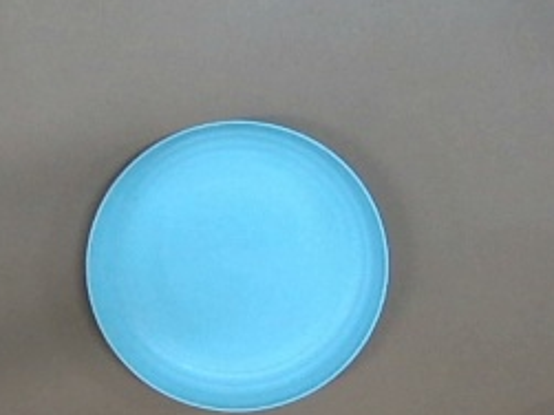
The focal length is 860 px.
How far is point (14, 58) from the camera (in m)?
0.56
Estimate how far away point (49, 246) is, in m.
0.59
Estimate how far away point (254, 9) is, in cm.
55.2
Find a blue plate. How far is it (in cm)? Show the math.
Pixel: (235, 250)
Endpoints: (87, 267), (387, 267)
Size in pixels = 387 − 87 = 300 px
Actual size ≈ 20.2 cm
Depth = focal length × actual size ÷ size in pixels = 860 × 20.2 ÷ 300 = 57.9 cm
